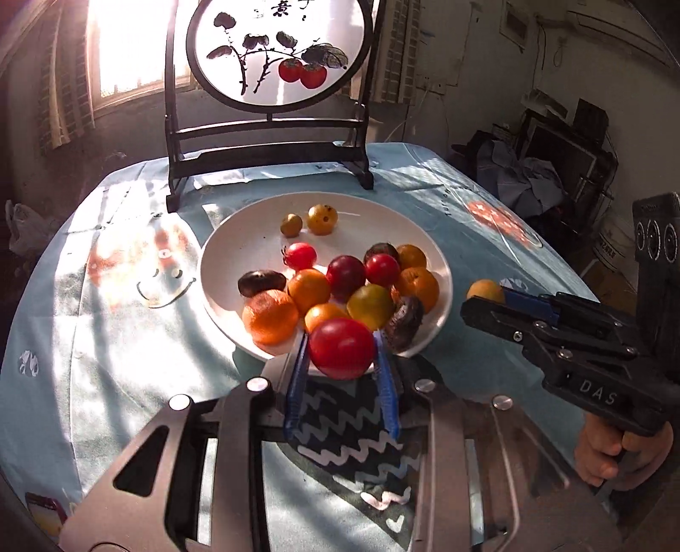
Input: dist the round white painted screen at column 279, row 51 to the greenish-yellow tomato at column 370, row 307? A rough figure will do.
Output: ~407 mm
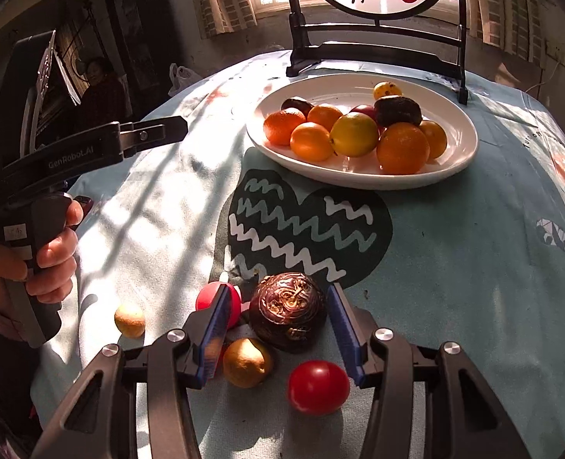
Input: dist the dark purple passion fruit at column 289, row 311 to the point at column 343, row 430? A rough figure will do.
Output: ~76 mm
